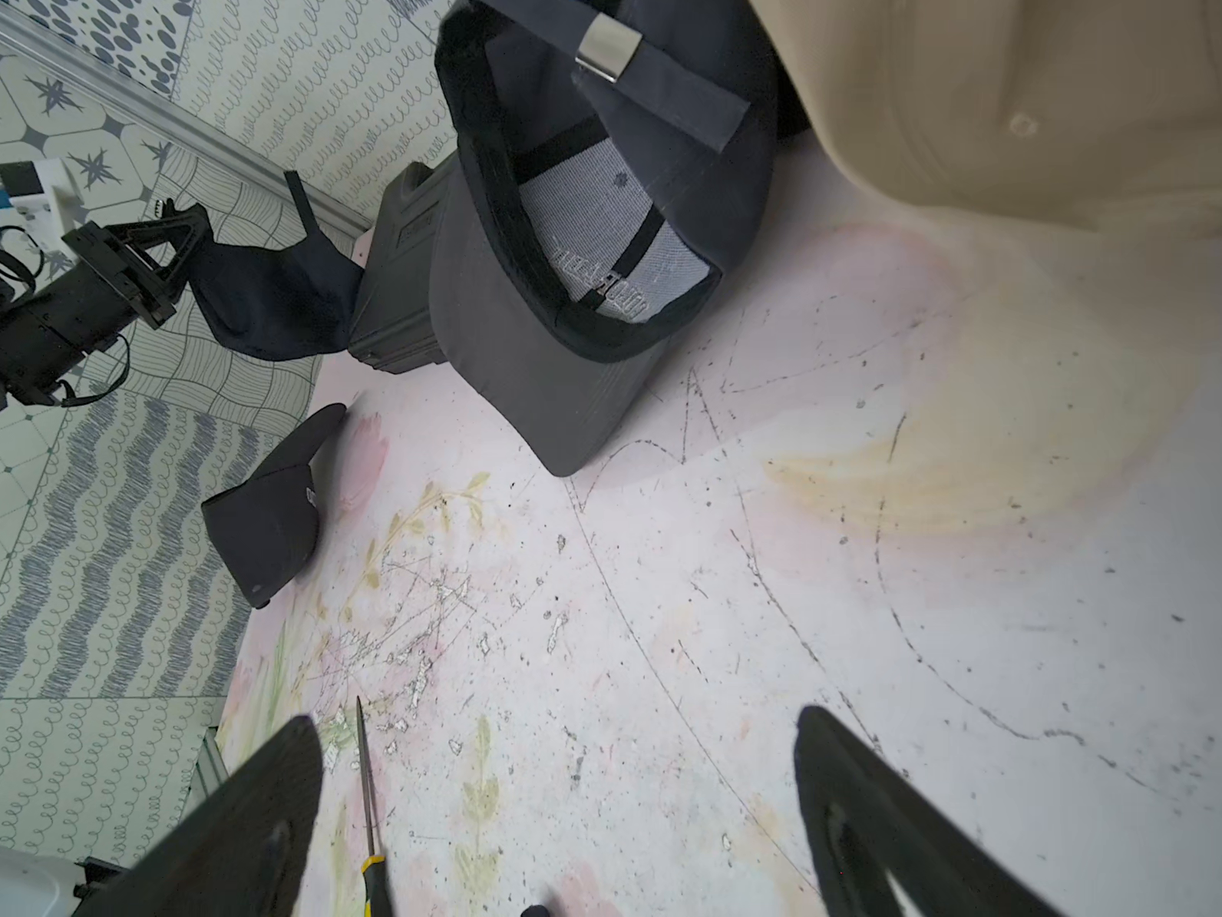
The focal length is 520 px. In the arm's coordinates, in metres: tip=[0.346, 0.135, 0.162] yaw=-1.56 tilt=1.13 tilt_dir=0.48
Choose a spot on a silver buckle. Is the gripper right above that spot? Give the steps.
Silver buckle: at (610, 41)
Where the gripper would land: (832, 737)
Error right in the image: about 0.014 m (as if seen from straight overhead; perspective puts the point's pixel left of the landing spot)
Error up in the image: about 0.216 m
Image right, in the arm's axes = (cos(yaw), sin(yaw)) = (cos(-1.56), sin(-1.56)) = (0.011, -1.000)
Image up, in the arm's axes = (-sin(yaw), cos(yaw)) = (1.000, 0.011)
Move = error right * image right + error up * image up = 0.014 * (0.011, -1.000) + 0.216 * (1.000, 0.011) = (0.216, -0.012) m
Goal = tip + move = (0.346, 0.135) + (0.216, -0.012) = (0.562, 0.123) m
Distance to move = sqrt(0.216^2 + (-0.012)^2) = 0.216 m
Lined up (within 0.02 m)? 0.216 >= 0.02, so no
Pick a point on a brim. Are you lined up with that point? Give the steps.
Brim: at (564, 396)
Where the gripper would land: (832, 737)
Error right in the image: about -0.107 m
Error up in the image: about 0.170 m
Image right, in the arm's axes = (cos(yaw), sin(yaw)) = (cos(-1.56), sin(-1.56)) = (0.011, -1.000)
Image up, in the arm's axes = (-sin(yaw), cos(yaw)) = (1.000, 0.011)
Move = error right * image right + error up * image up = -0.107 * (0.011, -1.000) + 0.170 * (1.000, 0.011) = (0.169, 0.109) m
Goal = tip + move = (0.346, 0.135) + (0.169, 0.109) = (0.515, 0.244) m
Distance to move = sqrt(0.169^2 + 0.109^2) = 0.201 m
Lined up (within 0.02 m)? 0.201 >= 0.02, so no
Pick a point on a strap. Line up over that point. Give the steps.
Strap: at (651, 80)
Where the gripper would land: (832, 737)
Error right in the image: about 0.022 m (as if seen from straight overhead; perspective puts the point's pixel left of the landing spot)
Error up in the image: about 0.200 m
Image right, in the arm's axes = (cos(yaw), sin(yaw)) = (cos(-1.56), sin(-1.56)) = (0.011, -1.000)
Image up, in the arm's axes = (-sin(yaw), cos(yaw)) = (1.000, 0.011)
Move = error right * image right + error up * image up = 0.022 * (0.011, -1.000) + 0.200 * (1.000, 0.011) = (0.200, -0.020) m
Goal = tip + move = (0.346, 0.135) + (0.200, -0.020) = (0.546, 0.115) m
Distance to move = sqrt(0.200^2 + (-0.020)^2) = 0.201 m
Already lined up (within 0.02 m)? 0.201 >= 0.02, so no
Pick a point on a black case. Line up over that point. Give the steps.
Black case: at (395, 342)
Where the gripper would land: (832, 737)
Error right in the image: about -0.283 m
Error up in the image: about 0.286 m
Image right, in the arm's axes = (cos(yaw), sin(yaw)) = (cos(-1.56), sin(-1.56)) = (0.011, -1.000)
Image up, in the arm's axes = (-sin(yaw), cos(yaw)) = (1.000, 0.011)
Move = error right * image right + error up * image up = -0.283 * (0.011, -1.000) + 0.286 * (1.000, 0.011) = (0.283, 0.286) m
Goal = tip + move = (0.346, 0.135) + (0.283, 0.286) = (0.629, 0.421) m
Distance to move = sqrt(0.283^2 + 0.286^2) = 0.402 m
Already lined up (within 0.02 m)? 0.402 >= 0.02, so no
